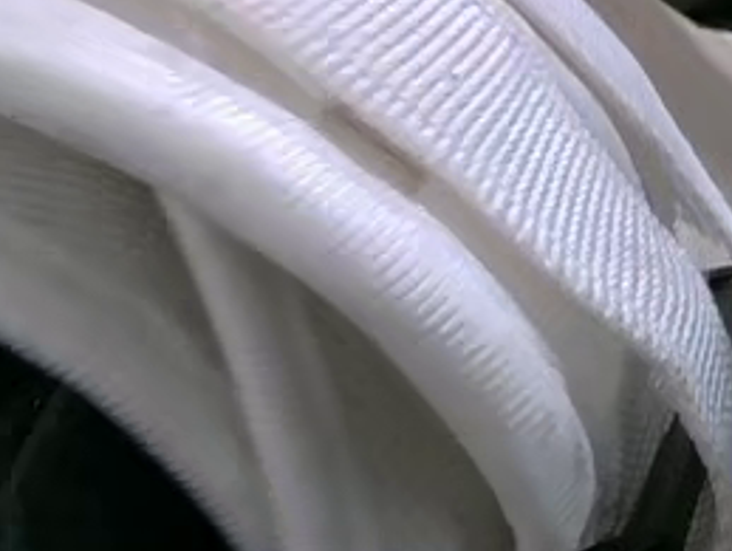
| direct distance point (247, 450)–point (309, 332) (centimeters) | 0.8 |
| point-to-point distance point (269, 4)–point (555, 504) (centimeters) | 3.3 |
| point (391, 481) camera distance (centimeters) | 6.7 |
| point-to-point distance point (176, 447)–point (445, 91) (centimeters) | 2.5 |
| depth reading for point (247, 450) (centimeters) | 6.6 |
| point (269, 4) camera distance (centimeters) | 6.1 |
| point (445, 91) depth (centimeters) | 6.5 |
